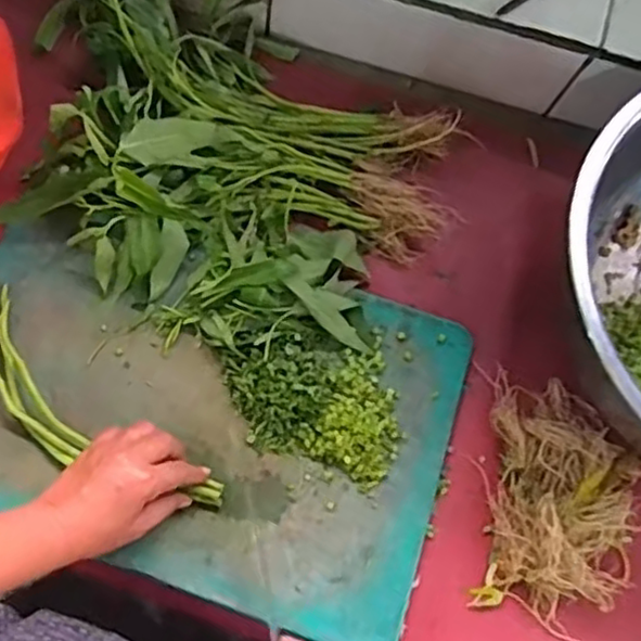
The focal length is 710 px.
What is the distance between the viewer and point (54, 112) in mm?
609

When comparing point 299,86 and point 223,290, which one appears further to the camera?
point 299,86

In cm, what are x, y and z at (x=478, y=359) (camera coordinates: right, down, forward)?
(14.1, 3.5, 67.7)

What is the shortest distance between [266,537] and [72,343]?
0.239 m

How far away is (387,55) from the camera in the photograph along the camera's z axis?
742 mm

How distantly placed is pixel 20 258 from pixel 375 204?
33.8 centimetres

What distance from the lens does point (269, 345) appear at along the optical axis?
0.621m

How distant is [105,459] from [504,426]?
34.8 centimetres

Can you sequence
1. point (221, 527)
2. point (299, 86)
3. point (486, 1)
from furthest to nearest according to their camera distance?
1. point (299, 86)
2. point (486, 1)
3. point (221, 527)

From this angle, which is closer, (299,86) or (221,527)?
(221,527)

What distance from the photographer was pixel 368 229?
0.684m

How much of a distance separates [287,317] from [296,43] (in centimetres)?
31.8

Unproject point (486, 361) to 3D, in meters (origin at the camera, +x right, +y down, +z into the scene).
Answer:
(0.147, 0.037, 0.676)

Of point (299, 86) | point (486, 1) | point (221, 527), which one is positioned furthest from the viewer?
point (299, 86)

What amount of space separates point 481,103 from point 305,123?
0.603 ft

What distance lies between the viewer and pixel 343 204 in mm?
676

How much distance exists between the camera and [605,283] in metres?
0.713

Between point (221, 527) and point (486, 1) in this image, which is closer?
point (221, 527)

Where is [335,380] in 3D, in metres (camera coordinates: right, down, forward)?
(0.011, 0.052, 0.636)

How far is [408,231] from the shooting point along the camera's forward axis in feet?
2.255

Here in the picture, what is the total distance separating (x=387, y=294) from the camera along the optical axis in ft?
2.269

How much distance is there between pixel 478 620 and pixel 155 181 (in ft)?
1.560

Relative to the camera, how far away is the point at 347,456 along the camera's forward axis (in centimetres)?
61.0
